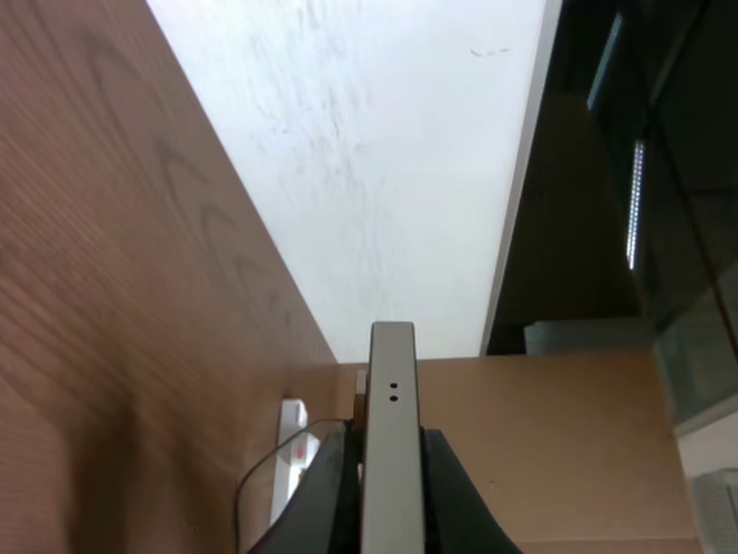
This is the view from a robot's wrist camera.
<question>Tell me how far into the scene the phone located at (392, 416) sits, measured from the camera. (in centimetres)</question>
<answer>8.7 cm</answer>
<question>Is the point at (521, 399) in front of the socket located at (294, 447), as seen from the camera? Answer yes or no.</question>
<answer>no</answer>
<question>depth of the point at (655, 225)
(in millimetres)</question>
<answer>2499 mm</answer>
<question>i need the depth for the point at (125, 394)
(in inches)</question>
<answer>15.7 in</answer>
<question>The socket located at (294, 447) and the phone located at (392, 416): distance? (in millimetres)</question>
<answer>716 mm</answer>
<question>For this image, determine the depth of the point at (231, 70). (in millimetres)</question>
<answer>510 mm</answer>
